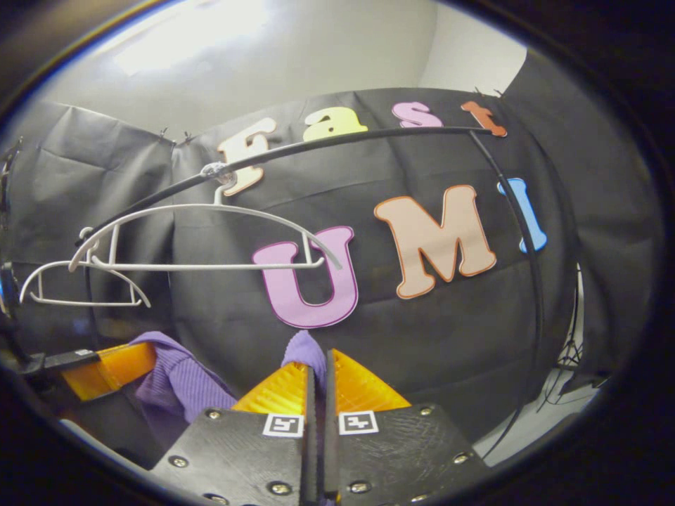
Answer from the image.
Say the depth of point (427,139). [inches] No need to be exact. 27 in
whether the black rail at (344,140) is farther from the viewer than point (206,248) No
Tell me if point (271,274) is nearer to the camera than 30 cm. No
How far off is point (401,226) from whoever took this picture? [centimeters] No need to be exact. 59 cm
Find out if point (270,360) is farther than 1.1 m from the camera No
